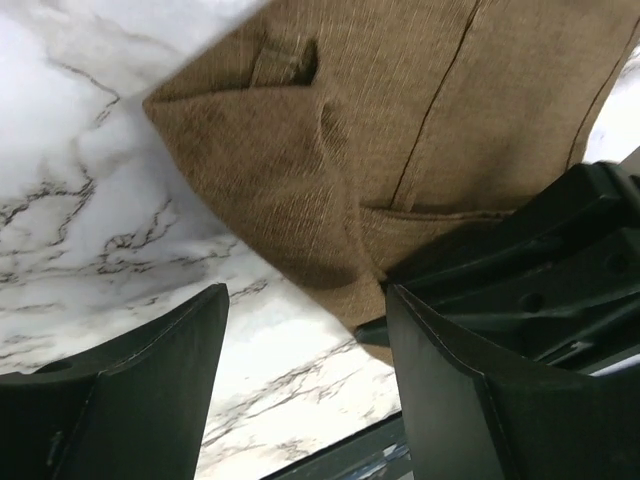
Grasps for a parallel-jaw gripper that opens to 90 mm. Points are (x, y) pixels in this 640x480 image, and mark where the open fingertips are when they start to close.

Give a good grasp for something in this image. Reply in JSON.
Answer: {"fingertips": [[234, 277], [368, 193]]}

